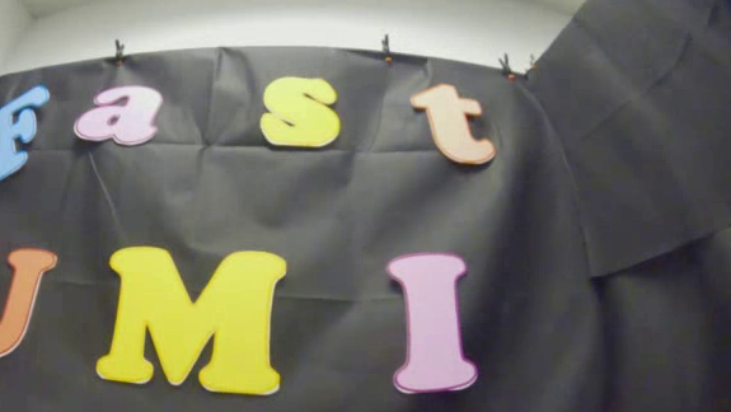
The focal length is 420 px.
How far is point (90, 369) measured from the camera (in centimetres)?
55.4

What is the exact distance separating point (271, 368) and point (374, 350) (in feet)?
0.623

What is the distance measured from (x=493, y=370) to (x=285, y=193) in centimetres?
58.3

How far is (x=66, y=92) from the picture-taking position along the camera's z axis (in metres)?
0.886

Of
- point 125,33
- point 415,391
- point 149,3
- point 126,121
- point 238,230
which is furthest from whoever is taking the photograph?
point 149,3

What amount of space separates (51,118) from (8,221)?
1.203ft

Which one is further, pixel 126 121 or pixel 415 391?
pixel 126 121

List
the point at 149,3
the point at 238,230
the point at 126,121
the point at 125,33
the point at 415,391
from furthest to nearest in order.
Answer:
the point at 149,3, the point at 125,33, the point at 126,121, the point at 238,230, the point at 415,391

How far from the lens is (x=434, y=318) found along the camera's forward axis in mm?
733

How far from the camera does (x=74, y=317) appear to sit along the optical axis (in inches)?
23.22

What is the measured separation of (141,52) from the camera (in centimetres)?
102.2

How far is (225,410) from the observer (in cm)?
58.5

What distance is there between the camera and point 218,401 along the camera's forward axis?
590mm

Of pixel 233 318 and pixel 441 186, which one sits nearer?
pixel 233 318

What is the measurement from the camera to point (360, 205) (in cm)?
85.6

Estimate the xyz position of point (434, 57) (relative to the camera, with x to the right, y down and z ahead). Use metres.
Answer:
(0.239, -0.491, 1.127)

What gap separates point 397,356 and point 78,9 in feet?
8.186

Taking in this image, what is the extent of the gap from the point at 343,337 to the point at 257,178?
0.412 m

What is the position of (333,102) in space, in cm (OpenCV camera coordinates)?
(-6.3, -29.4, 99.3)

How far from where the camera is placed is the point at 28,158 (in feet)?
2.424

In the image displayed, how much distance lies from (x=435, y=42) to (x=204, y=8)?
1.101 meters

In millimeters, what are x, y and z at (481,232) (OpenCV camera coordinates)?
(250, 51, 840)

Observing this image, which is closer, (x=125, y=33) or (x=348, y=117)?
(x=348, y=117)
